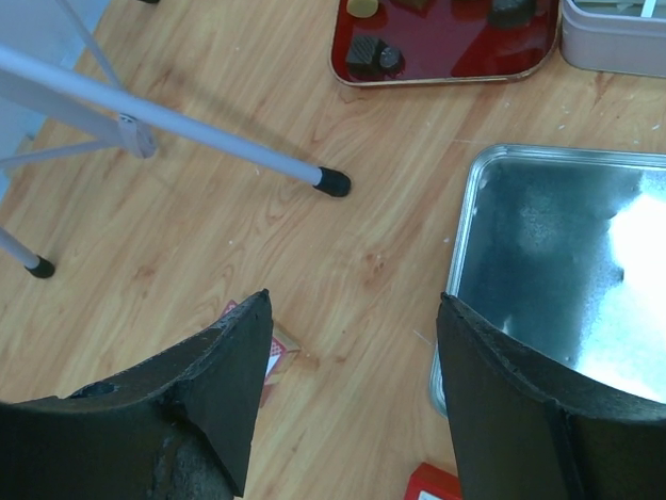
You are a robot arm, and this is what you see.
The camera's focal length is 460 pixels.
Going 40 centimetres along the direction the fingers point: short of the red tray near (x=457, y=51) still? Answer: no
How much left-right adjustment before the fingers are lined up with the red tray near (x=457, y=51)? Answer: right by 7.4 centimetres
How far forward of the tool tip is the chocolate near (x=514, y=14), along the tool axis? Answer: 24.8 centimetres
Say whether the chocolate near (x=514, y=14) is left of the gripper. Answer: no
